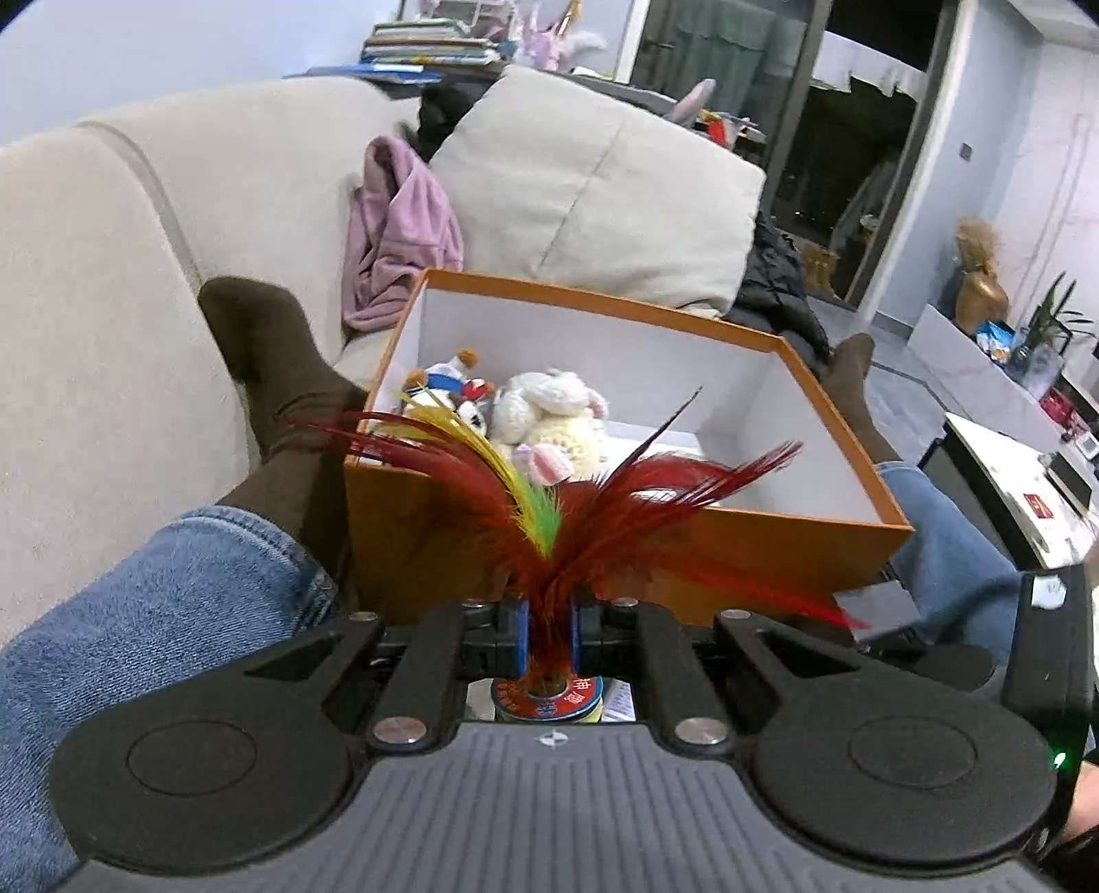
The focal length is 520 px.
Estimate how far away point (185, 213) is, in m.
0.255
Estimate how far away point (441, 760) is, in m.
0.056
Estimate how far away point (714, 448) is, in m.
0.450
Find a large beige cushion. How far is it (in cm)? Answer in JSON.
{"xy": [567, 184], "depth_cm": 53.8}
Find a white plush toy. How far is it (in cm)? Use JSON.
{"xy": [551, 413], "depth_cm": 33.4}
